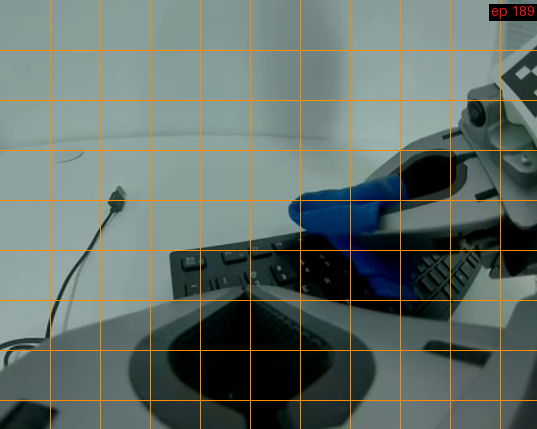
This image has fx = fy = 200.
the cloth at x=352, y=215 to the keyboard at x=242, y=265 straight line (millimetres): 78
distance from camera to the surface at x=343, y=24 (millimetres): 368
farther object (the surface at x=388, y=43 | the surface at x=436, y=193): surface at x=388, y=43
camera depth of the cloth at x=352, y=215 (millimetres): 120
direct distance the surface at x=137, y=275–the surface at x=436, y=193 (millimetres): 216
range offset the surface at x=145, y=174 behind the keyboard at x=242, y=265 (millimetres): 109
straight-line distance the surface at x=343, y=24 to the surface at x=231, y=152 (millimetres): 443
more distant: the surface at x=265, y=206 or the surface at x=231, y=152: surface at x=231, y=152
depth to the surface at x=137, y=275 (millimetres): 138
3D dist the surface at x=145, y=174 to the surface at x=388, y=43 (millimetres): 743
